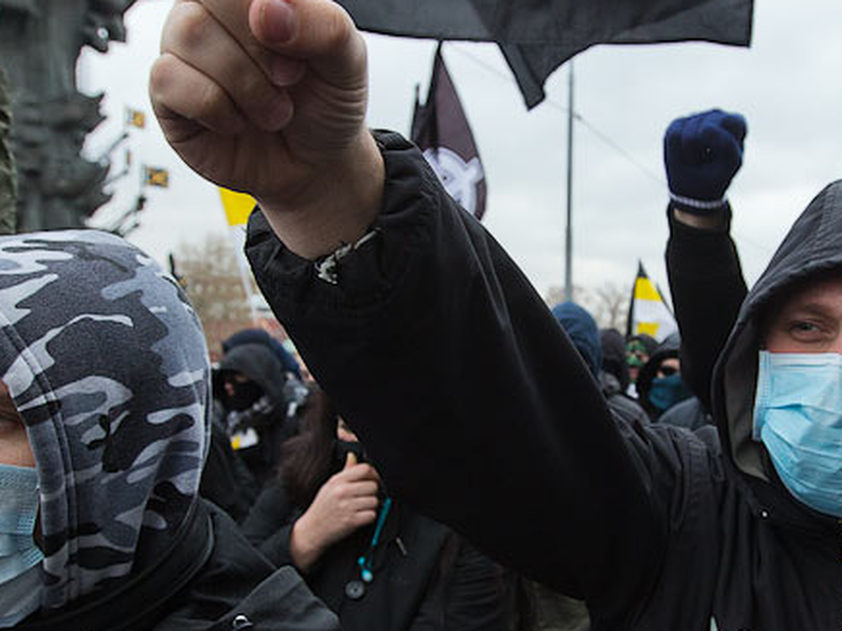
Judging by the image, how wide do you think the jacket cuff located at (360, 257) is? Tell me briefly.
Answer:
Roughly 0.106m.
